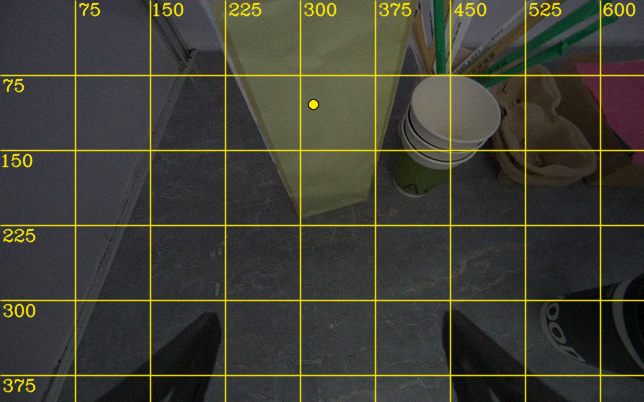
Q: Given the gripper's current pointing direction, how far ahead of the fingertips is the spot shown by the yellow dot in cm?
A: 11.7
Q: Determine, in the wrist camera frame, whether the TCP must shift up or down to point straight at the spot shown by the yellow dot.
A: up
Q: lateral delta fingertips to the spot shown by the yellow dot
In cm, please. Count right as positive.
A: -0.7
